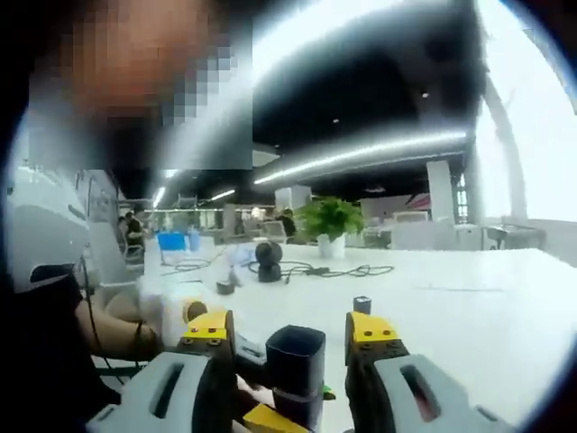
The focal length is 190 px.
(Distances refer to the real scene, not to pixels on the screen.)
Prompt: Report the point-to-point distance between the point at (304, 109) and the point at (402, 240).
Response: ~237 centimeters

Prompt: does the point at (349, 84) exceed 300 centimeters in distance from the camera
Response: No.

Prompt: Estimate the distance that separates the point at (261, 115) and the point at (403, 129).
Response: That's roughly 260 centimeters.

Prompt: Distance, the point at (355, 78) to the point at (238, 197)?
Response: I get 436 centimeters.

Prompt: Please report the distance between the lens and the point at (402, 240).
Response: Depth: 131 centimeters.

